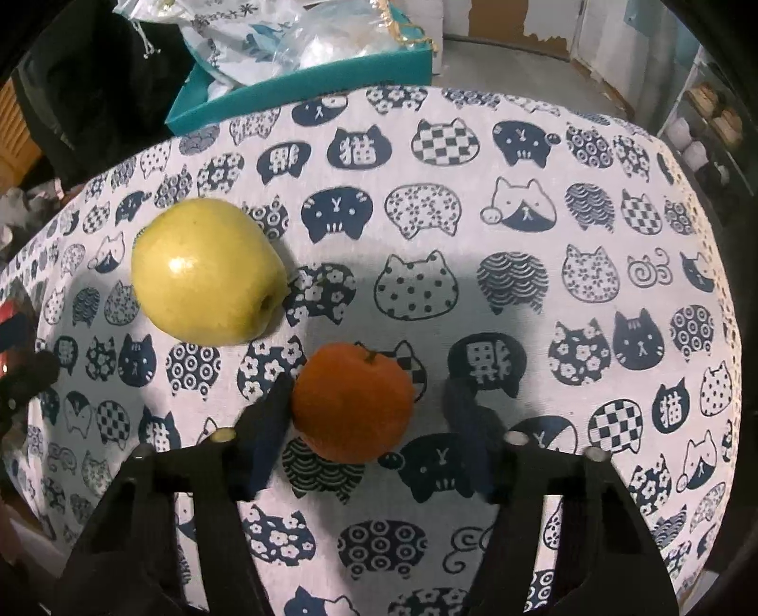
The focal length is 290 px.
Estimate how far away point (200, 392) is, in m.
0.138
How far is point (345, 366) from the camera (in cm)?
9.8
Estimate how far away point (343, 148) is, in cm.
16.0
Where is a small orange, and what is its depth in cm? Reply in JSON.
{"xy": [351, 394], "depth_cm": 9.3}
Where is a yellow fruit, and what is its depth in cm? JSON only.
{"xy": [209, 279], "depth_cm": 10.1}
